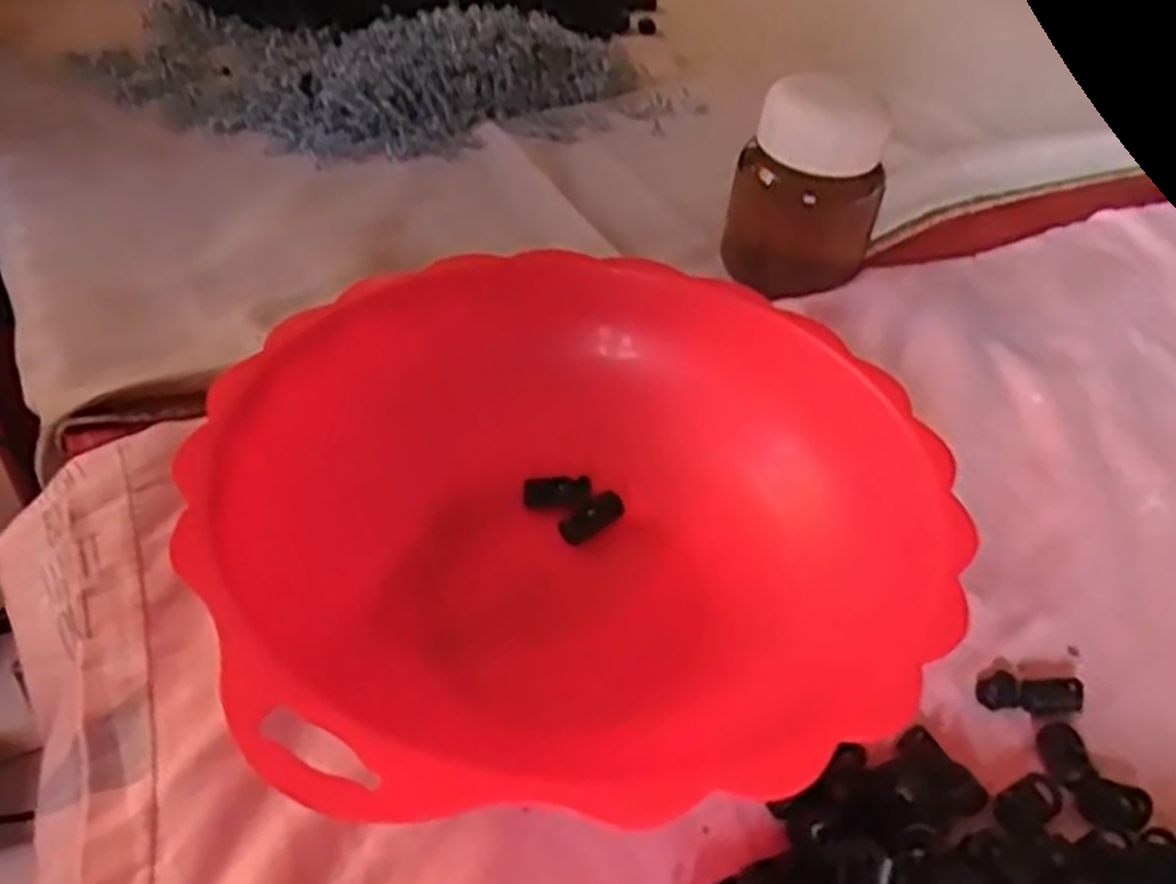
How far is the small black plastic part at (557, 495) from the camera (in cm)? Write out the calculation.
Endpoints: (522, 495), (592, 490)
Real span ≈ 2.9 cm
Span in the image = √((592 − 522)² + (495 − 490)²) = 70 px
Focal length ≈ 1020 px
Depth = focal length × real span ÷ span in the image = 1020 × 2.9 ÷ 70 = 42.3 cm
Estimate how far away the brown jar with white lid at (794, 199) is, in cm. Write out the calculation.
Endpoints: (836, 77), (776, 298)
Real span ≈ 11.9 cm
Span in the image = √((836 − 776)² + (298 − 77)²) = 229 px
Depth = focal length × real span ÷ span in the image = 1020 × 11.9 ÷ 229 = 53.0 cm
